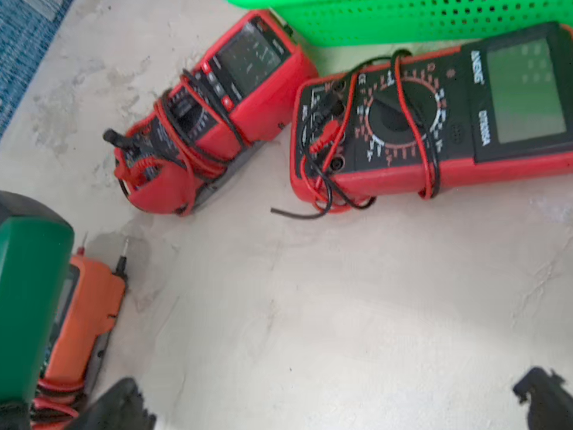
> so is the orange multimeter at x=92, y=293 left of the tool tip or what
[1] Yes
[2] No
1
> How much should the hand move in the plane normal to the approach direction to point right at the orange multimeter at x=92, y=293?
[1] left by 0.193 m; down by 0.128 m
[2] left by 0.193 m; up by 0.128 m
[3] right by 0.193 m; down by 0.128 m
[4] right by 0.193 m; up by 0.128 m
1
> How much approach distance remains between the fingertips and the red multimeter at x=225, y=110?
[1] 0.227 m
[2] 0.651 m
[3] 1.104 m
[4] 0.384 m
1
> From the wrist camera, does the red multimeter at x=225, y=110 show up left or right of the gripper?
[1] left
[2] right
1
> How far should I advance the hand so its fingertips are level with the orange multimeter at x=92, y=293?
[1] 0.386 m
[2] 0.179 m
2
